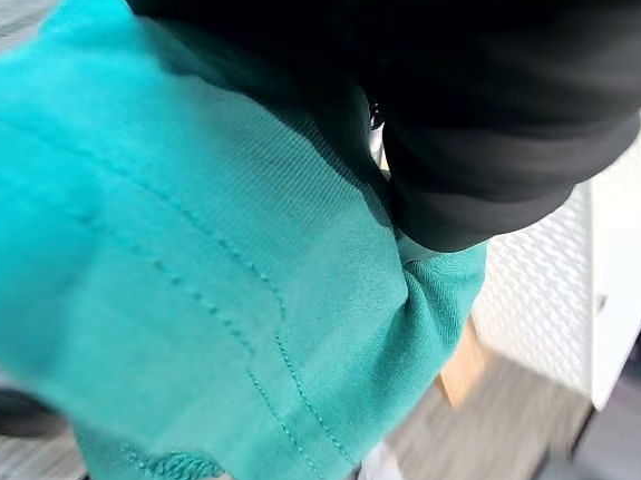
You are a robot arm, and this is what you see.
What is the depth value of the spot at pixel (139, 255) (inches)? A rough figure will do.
From where the picture was taken, the spot at pixel (139, 255) is about 2 inches away.
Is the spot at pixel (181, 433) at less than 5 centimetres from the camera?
no
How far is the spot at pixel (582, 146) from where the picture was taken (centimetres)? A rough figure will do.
The spot at pixel (582, 146) sits 6 centimetres from the camera.
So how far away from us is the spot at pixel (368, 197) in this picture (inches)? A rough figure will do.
The spot at pixel (368, 197) lies at roughly 3 inches from the camera.
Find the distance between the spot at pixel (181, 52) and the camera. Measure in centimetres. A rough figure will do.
In this image, the depth of the spot at pixel (181, 52) is roughly 7 centimetres.
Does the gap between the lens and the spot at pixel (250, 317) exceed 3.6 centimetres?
yes
